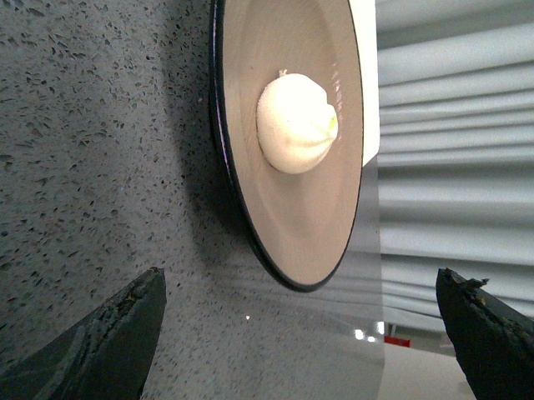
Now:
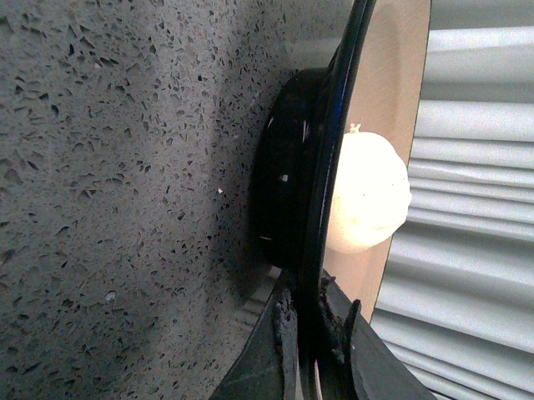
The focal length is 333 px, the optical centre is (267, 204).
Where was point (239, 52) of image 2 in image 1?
[176, 34]
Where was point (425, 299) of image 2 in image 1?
[428, 236]
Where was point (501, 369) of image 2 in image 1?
[507, 286]
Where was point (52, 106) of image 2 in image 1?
[50, 87]
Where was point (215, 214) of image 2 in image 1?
[184, 159]
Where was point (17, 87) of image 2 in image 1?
[27, 78]
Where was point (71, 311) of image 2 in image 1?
[90, 221]
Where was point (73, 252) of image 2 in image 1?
[82, 181]
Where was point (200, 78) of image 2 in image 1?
[148, 58]
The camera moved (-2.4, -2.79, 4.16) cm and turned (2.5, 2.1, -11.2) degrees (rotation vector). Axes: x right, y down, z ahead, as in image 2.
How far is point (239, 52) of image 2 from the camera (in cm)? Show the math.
Match in image 1: (176, 34)
Lens distortion: small
Corrected for the turn = (176, 34) rotated by (-2.5, -2.1, 11.2) degrees = (198, 35)
Shift in x = 198 - 239 = -41 px
Pixels from centre = 198 - 267 = -69 px
Depth = (focal length * move right - pixels from centre * move ahead) / shift = (333 * (-2.4) - (-69) * 4.16) / (-41) = (-799.2 - (-287.04)) / (-41) = -512.16 / (-41) = 12.5 cm
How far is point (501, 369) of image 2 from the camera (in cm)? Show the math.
Match in image 1: (507, 286)
Lens distortion: small
Corrected for the turn = (507, 286) rotated by (-2.5, -2.1, 11.2) degrees = (471, 343)
Shift in x = 471 - 501 = -30 px
Pixels from centre = 471 - 267 = 204 px
Depth = (focal length * move right - pixels from centre * move ahead) / shift = (333 * (-2.4) - 204 * 4.16) / (-30) = (-799.2 - 848.64) / (-30) = -1647.84 / (-30) = 54.9 cm
